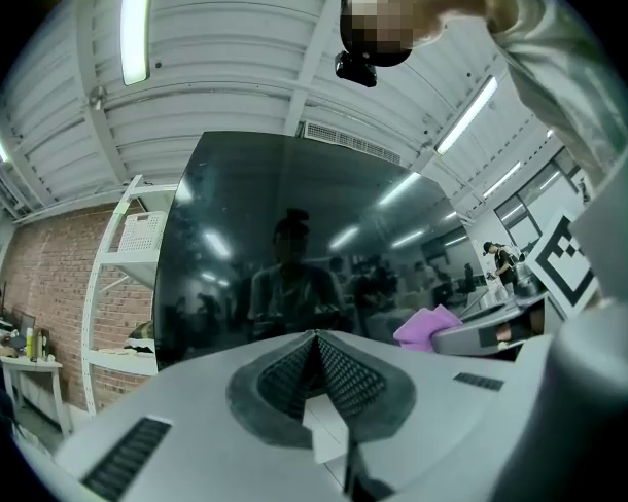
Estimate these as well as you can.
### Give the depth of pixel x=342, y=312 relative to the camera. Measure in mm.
The depth is 291mm.

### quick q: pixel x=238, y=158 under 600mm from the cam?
Yes

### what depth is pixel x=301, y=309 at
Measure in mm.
I'd say 268mm.

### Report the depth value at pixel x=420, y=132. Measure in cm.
About 154.2cm.

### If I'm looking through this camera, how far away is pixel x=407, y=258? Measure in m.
0.416m from the camera.

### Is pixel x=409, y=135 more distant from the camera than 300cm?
No

